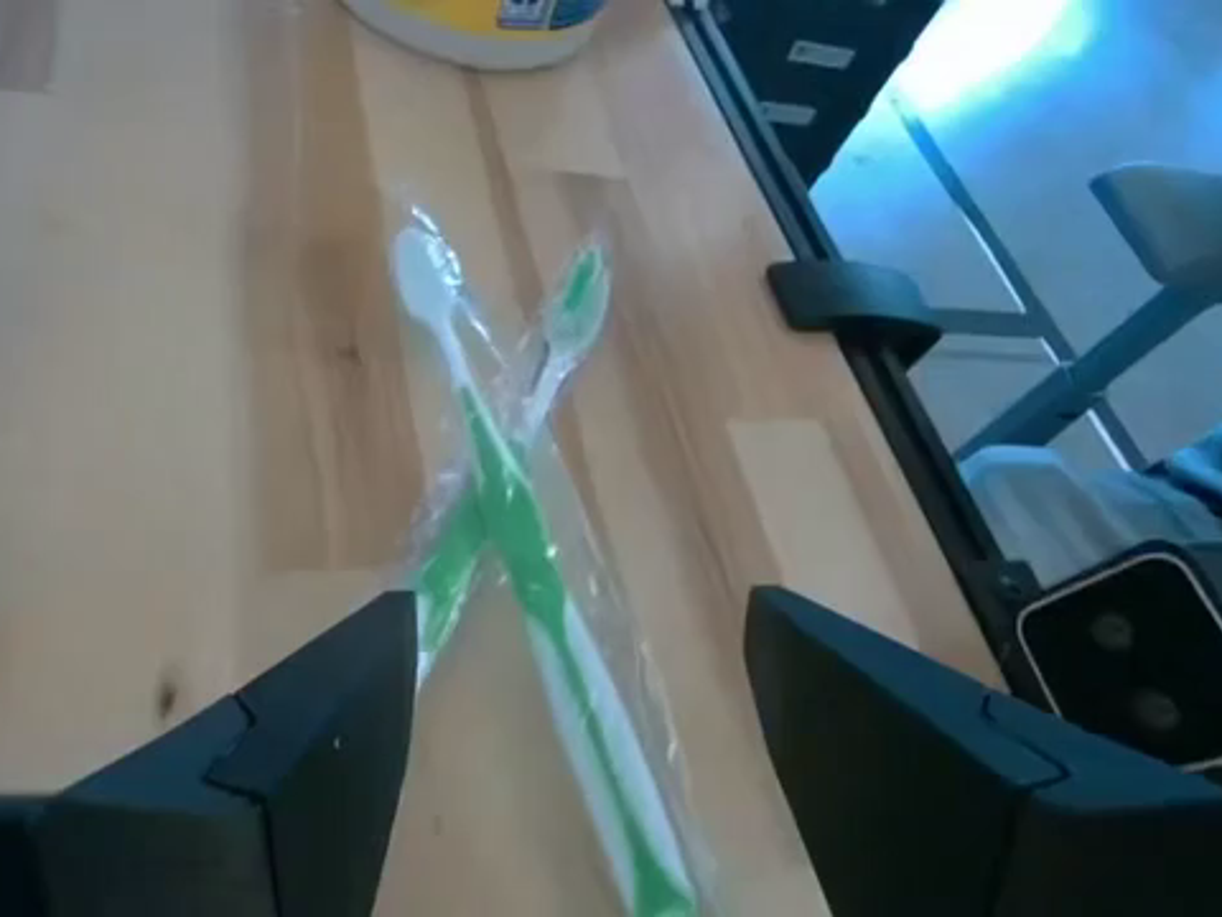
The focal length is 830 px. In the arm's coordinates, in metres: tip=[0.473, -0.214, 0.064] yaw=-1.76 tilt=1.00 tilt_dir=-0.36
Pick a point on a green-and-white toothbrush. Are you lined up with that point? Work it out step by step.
Green-and-white toothbrush: pixel (581, 696)
Spot straight below the gripper: (480, 763)
Gap right in the image ≈ 0.021 m
Gap up in the image ≈ 0.014 m
Image right, in the arm's axes = (cos(yaw), sin(yaw)) = (cos(-1.76), sin(-1.76)) = (-0.188, -0.982)
Image up, in the arm's axes = (-sin(yaw), cos(yaw)) = (0.982, -0.188)
Move = gap right × image right + gap up × image up = 0.021 × (-0.188, -0.982) + 0.014 × (0.982, -0.188) = (0.010, -0.023) m
New position = tip + move = (0.473, -0.214) + (0.010, -0.023) = (0.483, -0.237) m
Distance to move = √(0.010² + (-0.023)²) = 0.025 m
Lined up (within 0.02 m)? 0.025 ≥ 0.02, so no
